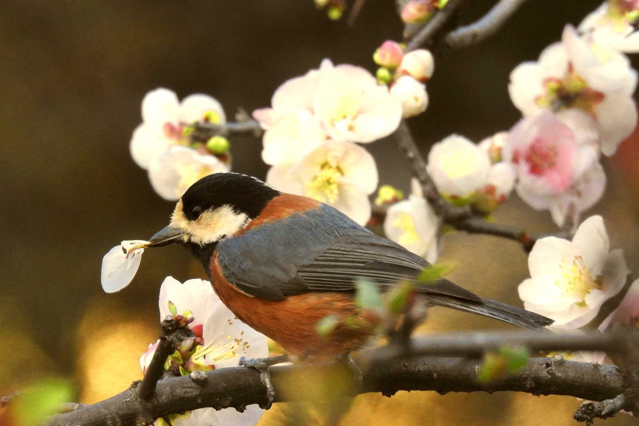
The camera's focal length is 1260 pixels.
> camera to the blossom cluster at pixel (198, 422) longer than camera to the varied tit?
No.
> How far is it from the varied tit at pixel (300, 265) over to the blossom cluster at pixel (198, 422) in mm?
92
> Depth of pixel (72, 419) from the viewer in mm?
327
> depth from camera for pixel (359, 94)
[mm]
400
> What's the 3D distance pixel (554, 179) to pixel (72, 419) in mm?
172
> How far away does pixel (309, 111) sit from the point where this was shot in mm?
408
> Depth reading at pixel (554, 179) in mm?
402
